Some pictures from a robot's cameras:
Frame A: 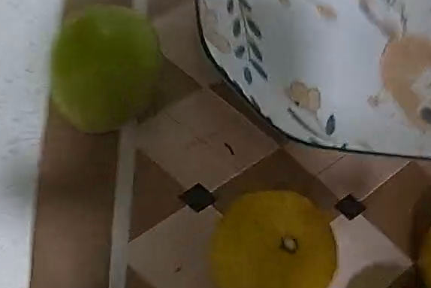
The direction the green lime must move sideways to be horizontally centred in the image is right.
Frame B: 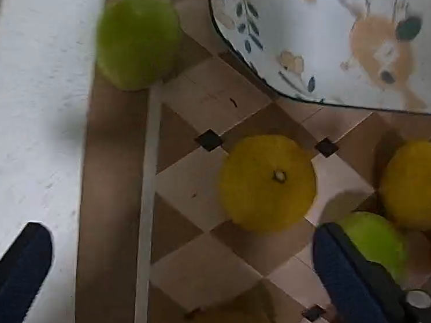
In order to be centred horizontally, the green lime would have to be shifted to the right.
